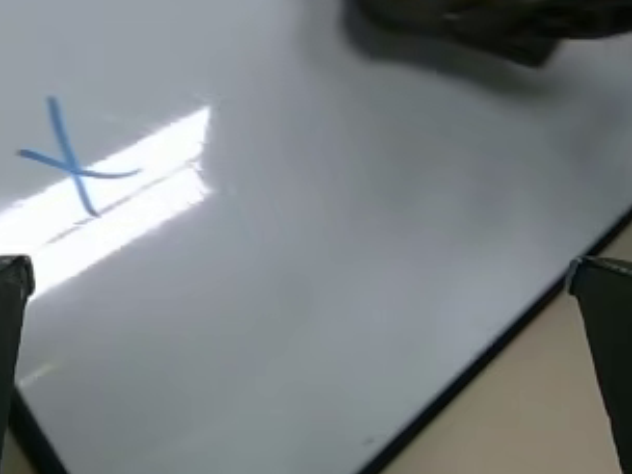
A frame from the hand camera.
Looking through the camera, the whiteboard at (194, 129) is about 0.20 metres away.
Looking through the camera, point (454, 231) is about 0.24 metres away.
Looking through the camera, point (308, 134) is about 0.22 metres away.
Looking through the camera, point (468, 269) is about 0.24 metres away.
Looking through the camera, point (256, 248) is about 0.20 metres away.
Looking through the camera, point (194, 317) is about 0.19 metres away.
